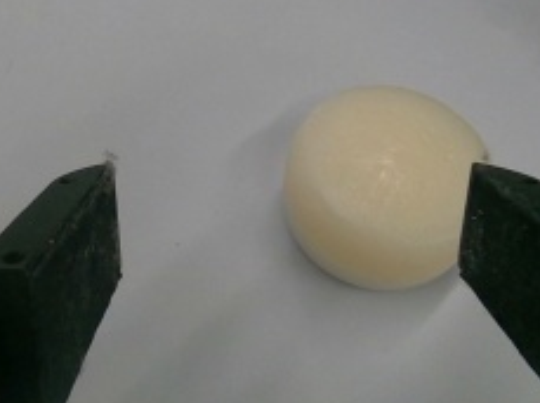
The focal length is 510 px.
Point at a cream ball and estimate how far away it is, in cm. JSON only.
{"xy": [383, 187], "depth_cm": 14.9}
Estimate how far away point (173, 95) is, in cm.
21.4
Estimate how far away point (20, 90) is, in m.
0.212
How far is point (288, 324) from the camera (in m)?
0.161
